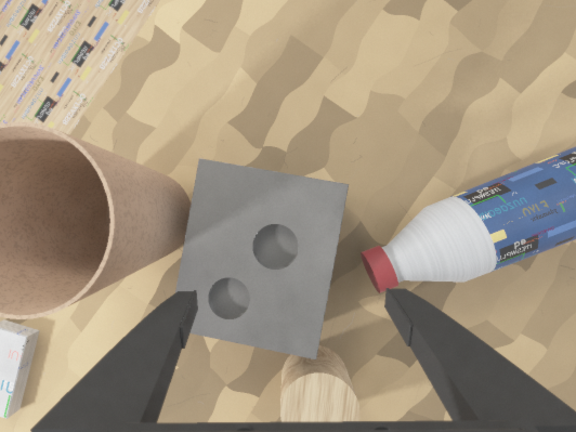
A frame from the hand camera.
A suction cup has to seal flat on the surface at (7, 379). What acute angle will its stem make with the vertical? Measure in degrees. ~0°
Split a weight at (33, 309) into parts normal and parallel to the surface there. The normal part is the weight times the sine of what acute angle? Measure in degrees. ~2°
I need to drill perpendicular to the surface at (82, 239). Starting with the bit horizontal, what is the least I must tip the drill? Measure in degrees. ~3°
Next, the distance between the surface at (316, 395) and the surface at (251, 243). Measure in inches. ~4 in
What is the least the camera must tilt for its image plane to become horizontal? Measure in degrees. ~1°
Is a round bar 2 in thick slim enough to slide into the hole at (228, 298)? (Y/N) N
